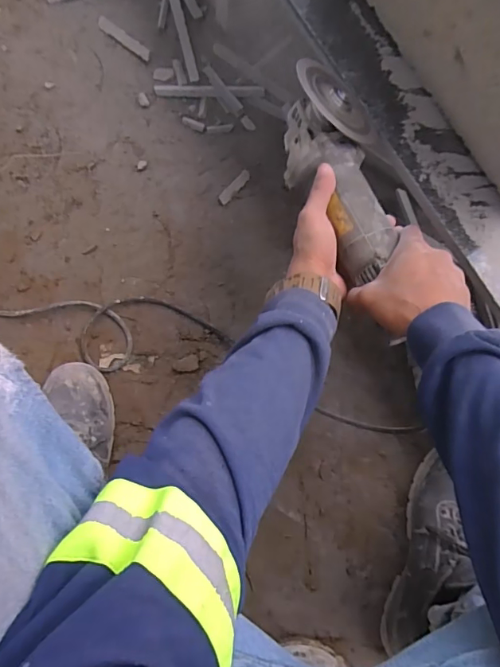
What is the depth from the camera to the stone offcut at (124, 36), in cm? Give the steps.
Edge pixels: (98, 20), (150, 58)
Actual size parallel to the image plane ~ 11.1 cm
Size in the image = sqrt((150 - 98)**2 + (58 - 20)**2) = 64 px
Focal length ~ 450 px
Depth = focal length * actual size / size in the image = 450 * 11.1 / 64 = 78.0 cm
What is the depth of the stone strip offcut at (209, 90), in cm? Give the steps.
Edge pixels: (153, 91), (264, 92)
Actual size parallel to the image plane ~ 18.8 cm
Size in the image = sqrt((264 - 153)**2 + (92 - 91)**2) = 111 px
Depth = focal length * actual size / size in the image = 450 * 18.8 / 111 = 76.2 cm
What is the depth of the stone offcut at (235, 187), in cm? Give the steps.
Edge pixels: (248, 172), (219, 203)
Actual size parallel to the image plane ~ 7.0 cm
Size in the image = sqrt((248 - 219)**2 + (203 - 172)**2) = 42 px
Depth = focal length * actual size / size in the image = 450 * 7.0 / 42 = 75.0 cm
